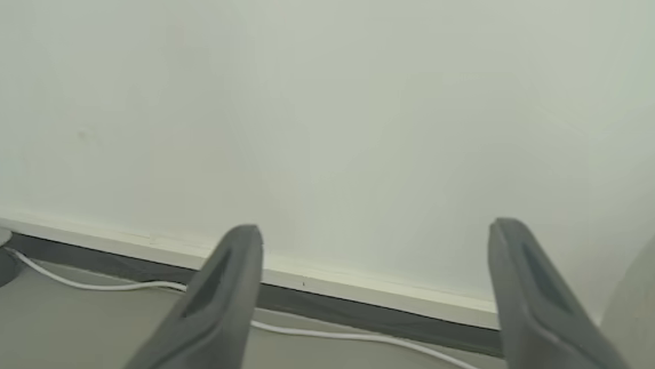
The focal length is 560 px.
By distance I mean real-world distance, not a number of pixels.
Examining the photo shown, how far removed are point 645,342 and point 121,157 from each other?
1.923 feet

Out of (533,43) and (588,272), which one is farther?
(588,272)

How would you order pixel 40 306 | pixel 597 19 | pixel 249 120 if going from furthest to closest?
pixel 40 306, pixel 249 120, pixel 597 19

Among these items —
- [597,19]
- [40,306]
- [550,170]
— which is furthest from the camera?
[40,306]

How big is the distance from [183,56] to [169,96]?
0.055 m

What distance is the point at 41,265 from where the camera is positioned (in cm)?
82.5

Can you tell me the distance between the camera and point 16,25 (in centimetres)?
61.9

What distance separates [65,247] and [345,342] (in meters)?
0.431

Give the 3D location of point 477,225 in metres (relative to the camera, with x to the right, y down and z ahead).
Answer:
(0.142, 0.039, 0.529)

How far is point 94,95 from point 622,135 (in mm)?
532

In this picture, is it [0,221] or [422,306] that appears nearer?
[422,306]

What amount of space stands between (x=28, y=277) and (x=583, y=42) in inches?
30.77

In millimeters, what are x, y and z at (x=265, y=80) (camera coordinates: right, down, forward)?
(-59, -99, 533)

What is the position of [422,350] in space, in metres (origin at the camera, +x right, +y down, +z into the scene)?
(0.104, 0.184, 0.619)

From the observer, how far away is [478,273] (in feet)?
1.846

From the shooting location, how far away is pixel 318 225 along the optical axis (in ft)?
2.004

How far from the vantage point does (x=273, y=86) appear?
532 millimetres

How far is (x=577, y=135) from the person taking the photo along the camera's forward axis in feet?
1.451

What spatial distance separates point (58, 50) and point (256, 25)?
0.249 meters

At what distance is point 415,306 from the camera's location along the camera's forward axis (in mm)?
605

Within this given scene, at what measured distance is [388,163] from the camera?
1.745 feet

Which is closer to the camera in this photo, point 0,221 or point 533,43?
point 533,43

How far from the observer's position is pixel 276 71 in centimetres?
52.2
